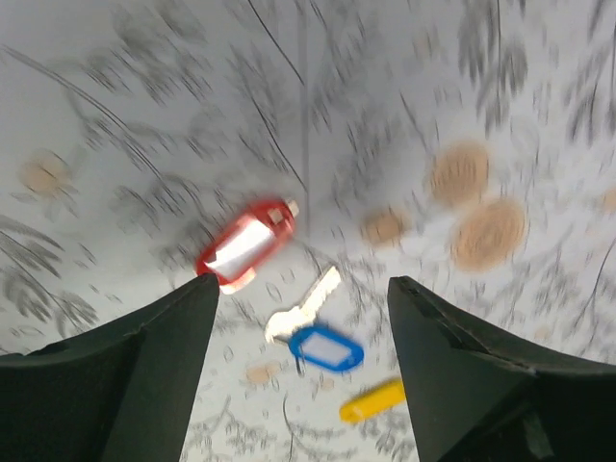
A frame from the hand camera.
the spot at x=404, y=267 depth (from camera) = 18 cm
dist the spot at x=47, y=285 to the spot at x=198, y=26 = 12 cm
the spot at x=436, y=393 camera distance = 9 cm
